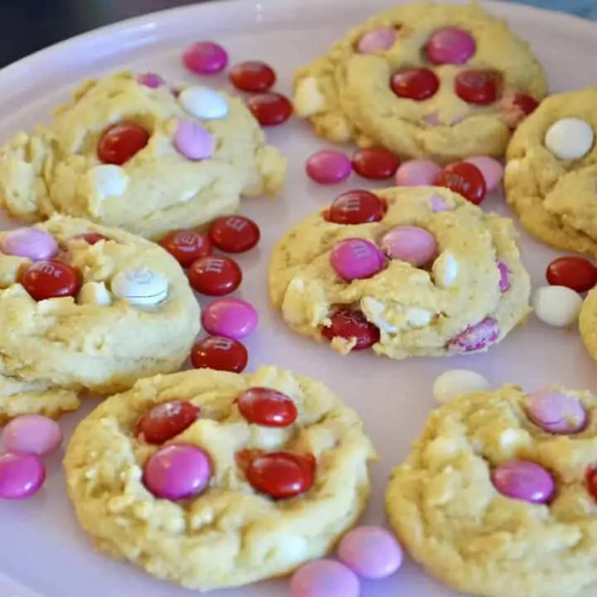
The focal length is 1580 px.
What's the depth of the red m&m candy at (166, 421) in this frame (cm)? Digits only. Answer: 32.5
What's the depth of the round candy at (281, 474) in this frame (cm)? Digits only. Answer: 31.4
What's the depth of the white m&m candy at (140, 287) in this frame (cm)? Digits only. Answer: 35.2
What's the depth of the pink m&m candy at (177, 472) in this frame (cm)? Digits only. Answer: 31.3
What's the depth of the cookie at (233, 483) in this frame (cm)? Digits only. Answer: 31.6
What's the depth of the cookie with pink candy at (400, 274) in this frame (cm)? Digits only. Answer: 35.6
